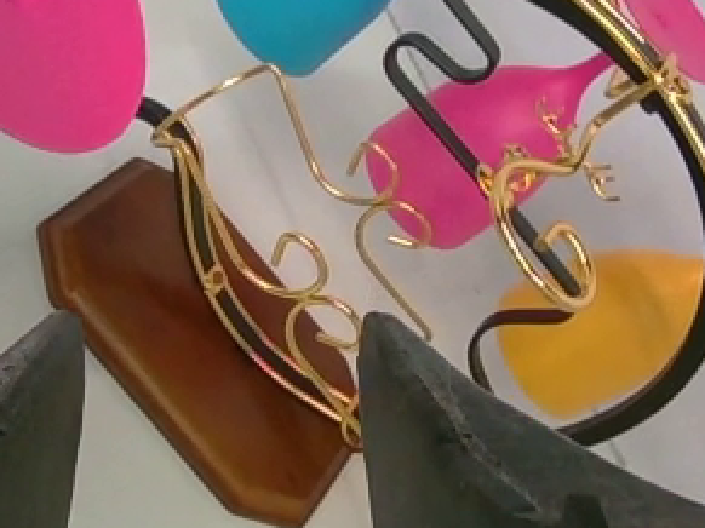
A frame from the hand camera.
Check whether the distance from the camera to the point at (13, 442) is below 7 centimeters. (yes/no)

no

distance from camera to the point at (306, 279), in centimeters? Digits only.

61.9

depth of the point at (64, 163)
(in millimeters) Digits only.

524

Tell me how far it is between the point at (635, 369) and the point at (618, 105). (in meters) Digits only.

0.213

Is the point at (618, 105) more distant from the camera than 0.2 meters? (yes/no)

yes

